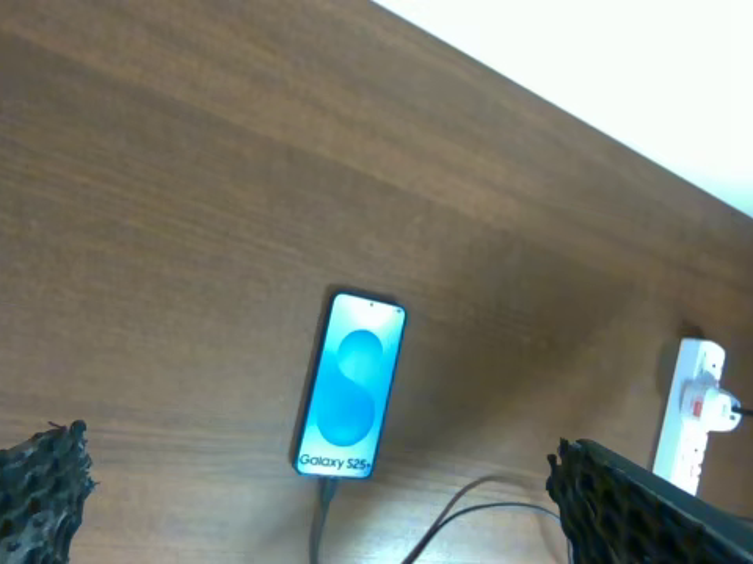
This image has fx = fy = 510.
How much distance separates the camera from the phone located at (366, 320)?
About 44.7cm

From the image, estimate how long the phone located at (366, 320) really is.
About 15.7cm

